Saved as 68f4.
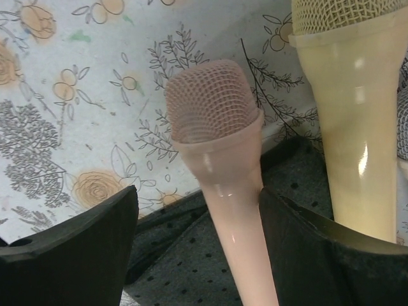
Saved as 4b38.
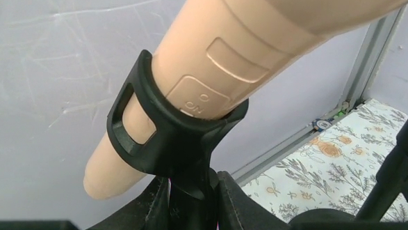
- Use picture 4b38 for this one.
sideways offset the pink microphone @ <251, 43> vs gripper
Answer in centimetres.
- Right 1.5cm
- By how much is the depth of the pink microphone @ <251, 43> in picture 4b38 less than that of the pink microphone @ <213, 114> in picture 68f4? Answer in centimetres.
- 3.5cm
